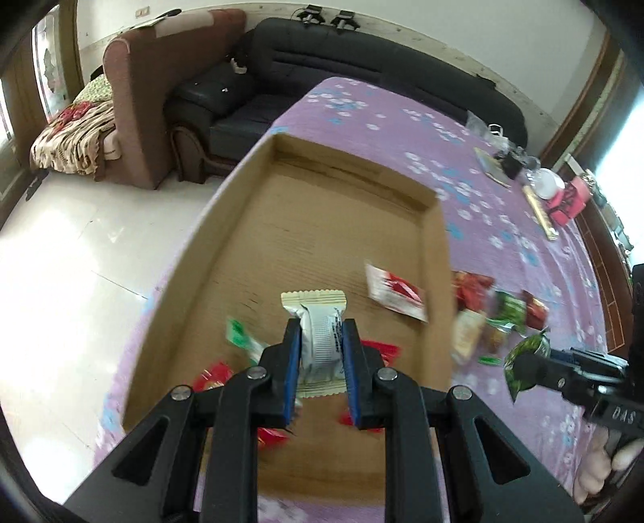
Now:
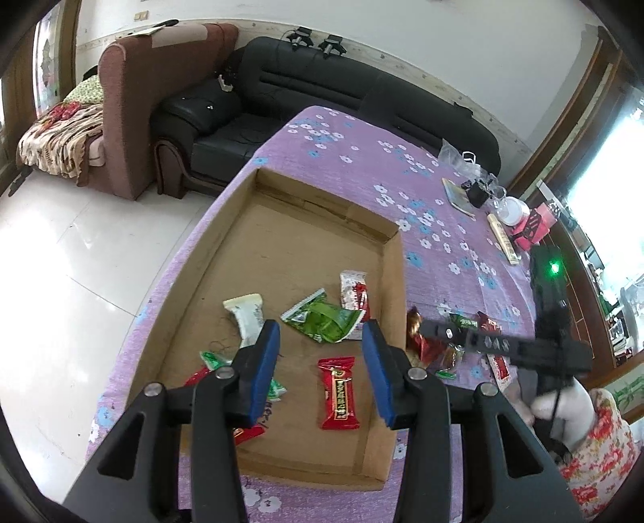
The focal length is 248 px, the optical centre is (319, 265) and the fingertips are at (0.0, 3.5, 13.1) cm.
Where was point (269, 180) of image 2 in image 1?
[288, 146]
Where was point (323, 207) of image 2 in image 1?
[351, 174]
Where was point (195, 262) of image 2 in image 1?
[204, 241]
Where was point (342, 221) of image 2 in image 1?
[374, 188]
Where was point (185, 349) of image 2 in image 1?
[196, 341]
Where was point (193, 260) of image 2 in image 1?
[201, 239]
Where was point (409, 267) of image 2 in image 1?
[450, 240]
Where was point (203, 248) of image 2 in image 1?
[213, 225]
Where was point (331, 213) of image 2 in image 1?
[360, 180]
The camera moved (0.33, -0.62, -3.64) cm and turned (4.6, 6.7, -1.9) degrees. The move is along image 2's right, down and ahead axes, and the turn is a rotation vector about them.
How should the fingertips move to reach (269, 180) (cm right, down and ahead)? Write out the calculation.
Match in image 1: (288, 146)
Lens distortion: too large to triangulate
Depth by eye ~ 29.3 cm
Right of the camera ~ -6.3 cm
Down from the camera ~ -10.6 cm
Offset = (right, down, depth) - fingertips = (-6.3, -10.6, 29.3) - (0.0, 3.5, 13.1) = (-6.3, -14.1, 16.2) cm
Between the fingers? no
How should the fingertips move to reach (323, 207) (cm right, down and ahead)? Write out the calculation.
Match in image 1: (351, 174)
Lens distortion: too large to triangulate
Depth by eye ~ 31.6 cm
Right of the camera = (x - centre x) * depth / focal length = (323 - 319) * 31.6 / 248 = 0.5 cm
Down from the camera = (y - centre y) * depth / focal length = (207 - 265) * 31.6 / 248 = -7.4 cm
Offset = (right, down, depth) - fingertips = (0.5, -7.4, 31.6) - (0.0, 3.5, 13.1) = (0.5, -10.9, 18.5) cm
Between the fingers? no
